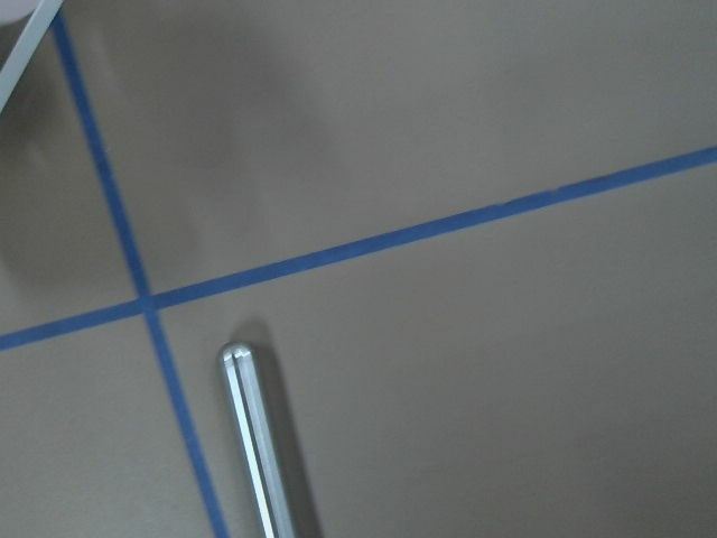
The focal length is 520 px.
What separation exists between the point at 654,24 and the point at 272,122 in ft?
0.782

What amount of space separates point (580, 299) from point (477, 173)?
0.103 meters

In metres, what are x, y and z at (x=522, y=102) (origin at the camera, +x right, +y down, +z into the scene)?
(0.100, -0.103, 0.318)

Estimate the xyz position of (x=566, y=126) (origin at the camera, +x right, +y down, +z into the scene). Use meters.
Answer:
(0.127, -0.089, 0.318)

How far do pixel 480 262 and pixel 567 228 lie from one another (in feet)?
0.189

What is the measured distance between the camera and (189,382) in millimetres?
339

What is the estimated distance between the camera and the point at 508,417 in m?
0.335

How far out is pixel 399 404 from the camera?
0.337 m

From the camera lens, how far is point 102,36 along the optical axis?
0.321m

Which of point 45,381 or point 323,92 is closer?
point 323,92

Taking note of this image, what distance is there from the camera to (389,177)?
324 mm

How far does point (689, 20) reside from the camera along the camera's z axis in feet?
1.021

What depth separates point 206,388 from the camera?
33.9 centimetres

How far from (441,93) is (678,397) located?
243 mm

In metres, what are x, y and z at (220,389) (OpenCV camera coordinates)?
(-0.090, 0.076, 0.339)

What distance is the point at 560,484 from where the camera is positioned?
33.8 centimetres

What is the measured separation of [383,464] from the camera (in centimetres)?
34.0

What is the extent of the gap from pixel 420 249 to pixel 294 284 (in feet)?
0.273

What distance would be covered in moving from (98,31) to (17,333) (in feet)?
0.653

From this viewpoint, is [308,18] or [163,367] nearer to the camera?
[308,18]
